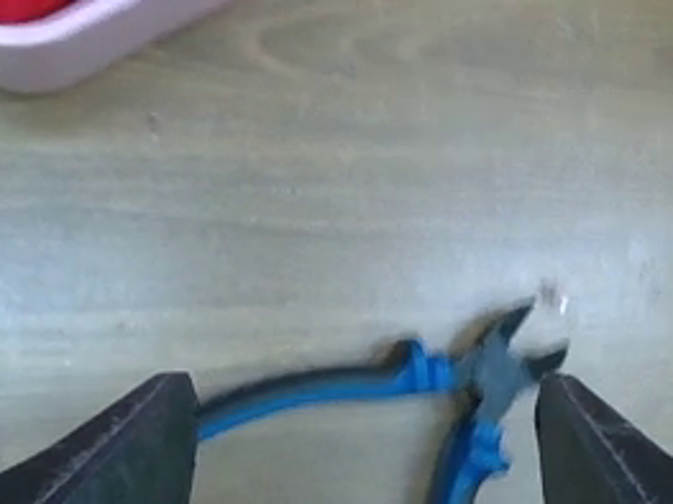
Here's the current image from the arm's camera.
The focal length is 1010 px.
Measure the pliers at (436, 500) to the spot at (157, 298), straight line. Tell me briefly. roughly 11.3cm
How far do you reckon the spot at (108, 456) is from the spot at (464, 379)? Tell me briefly. About 23.0cm, straight-line.
Is the spot at (108, 456) in excess of 4.5cm from the lens? yes
What's the distance from my viewpoint to the pliers at (436, 500)? Tell me briefly. Somewhere near 33.1cm.
how far away is the spot at (226, 14) from the camera in this shot
Tell me briefly. 34.2cm.
